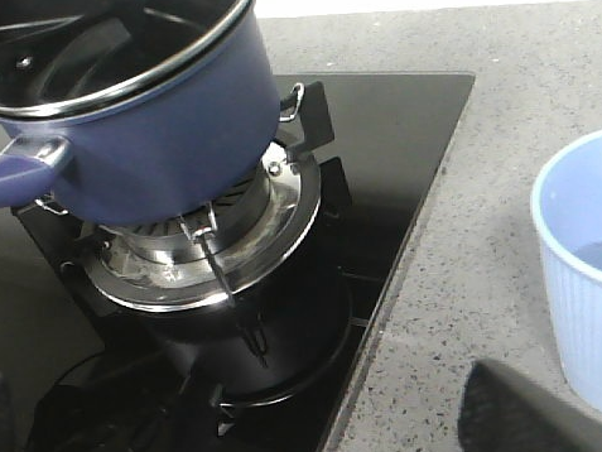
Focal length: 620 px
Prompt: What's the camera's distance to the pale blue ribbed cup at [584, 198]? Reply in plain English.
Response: About 10.1 in from the camera.

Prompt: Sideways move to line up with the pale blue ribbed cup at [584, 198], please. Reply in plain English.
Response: From here, 5.6 in right.

